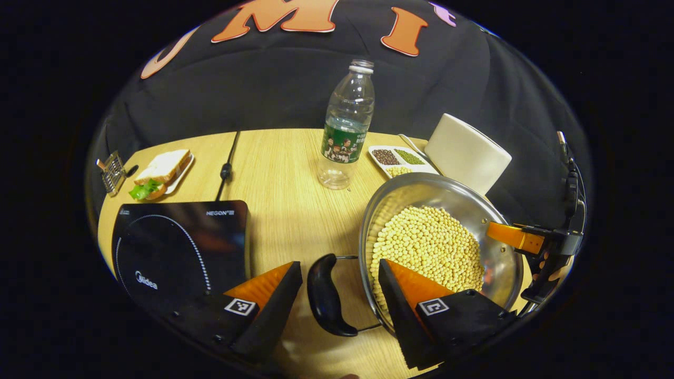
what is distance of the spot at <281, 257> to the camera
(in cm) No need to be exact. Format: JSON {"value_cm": 18}
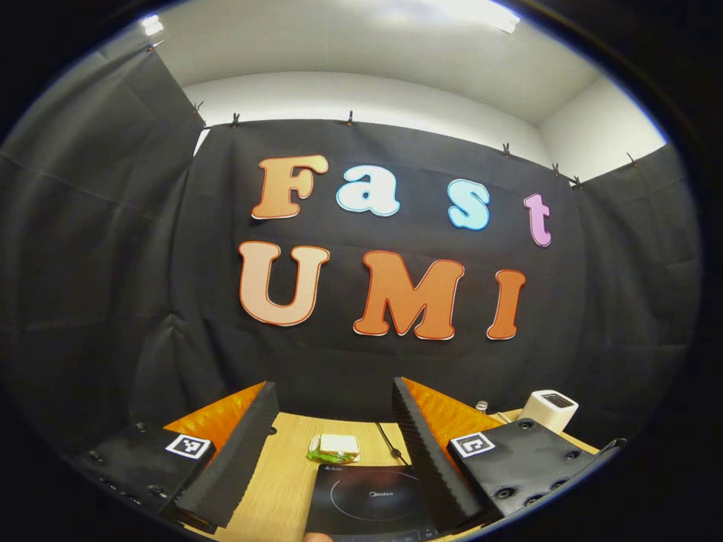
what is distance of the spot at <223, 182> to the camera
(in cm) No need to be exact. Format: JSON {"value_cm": 81}
